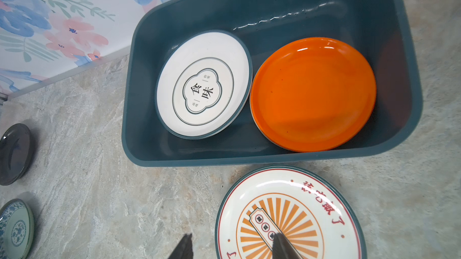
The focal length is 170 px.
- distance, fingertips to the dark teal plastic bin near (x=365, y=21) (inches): 11.7
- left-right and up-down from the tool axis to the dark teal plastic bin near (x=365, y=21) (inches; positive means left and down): [-7.1, -4.9]
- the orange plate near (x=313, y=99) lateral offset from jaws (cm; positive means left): -11.8
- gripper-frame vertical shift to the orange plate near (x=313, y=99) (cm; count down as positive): -3.8
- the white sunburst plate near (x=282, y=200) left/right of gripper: right
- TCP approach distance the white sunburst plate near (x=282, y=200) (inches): 4.6
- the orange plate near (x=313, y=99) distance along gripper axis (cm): 17.2
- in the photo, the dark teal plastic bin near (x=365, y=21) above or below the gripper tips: above
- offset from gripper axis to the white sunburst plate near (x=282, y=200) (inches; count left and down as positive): [-3.1, 3.1]
